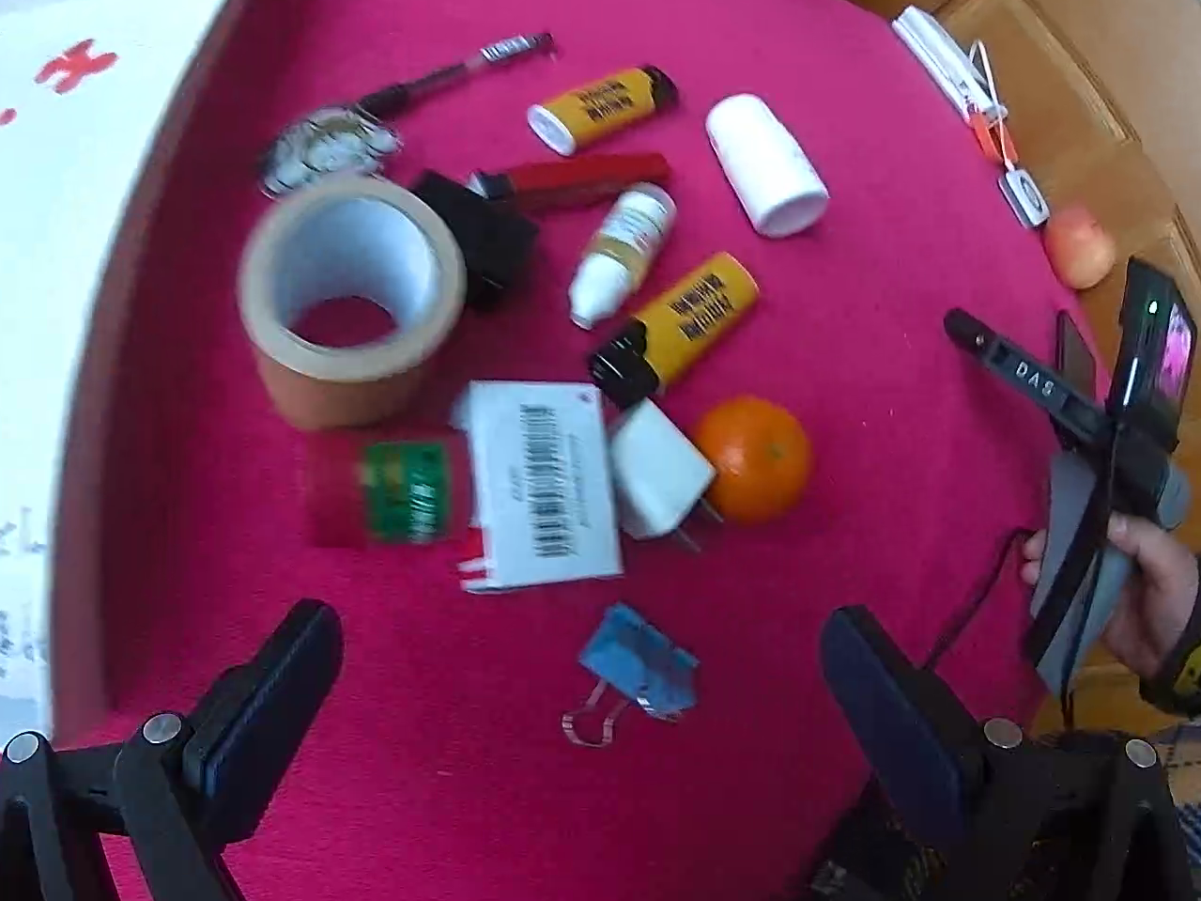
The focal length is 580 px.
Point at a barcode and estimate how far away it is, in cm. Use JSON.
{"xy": [538, 420], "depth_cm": 14.3}
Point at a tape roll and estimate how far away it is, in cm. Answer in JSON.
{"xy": [340, 238], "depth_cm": 12.7}
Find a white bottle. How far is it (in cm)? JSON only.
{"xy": [622, 251], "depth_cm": 17.8}
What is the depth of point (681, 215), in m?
0.216
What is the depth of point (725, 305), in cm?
19.9
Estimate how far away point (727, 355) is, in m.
0.205
